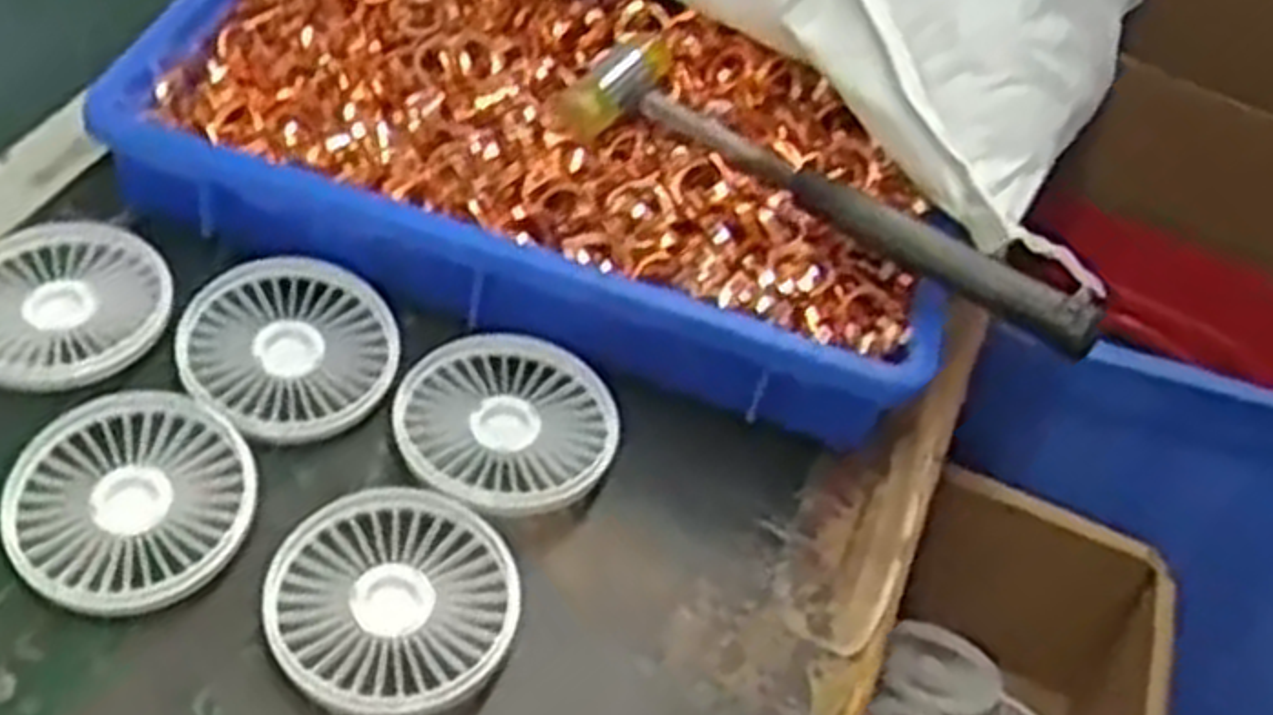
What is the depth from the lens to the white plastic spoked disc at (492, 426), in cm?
57.5
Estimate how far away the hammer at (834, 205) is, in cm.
60.8
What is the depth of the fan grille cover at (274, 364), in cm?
59.0
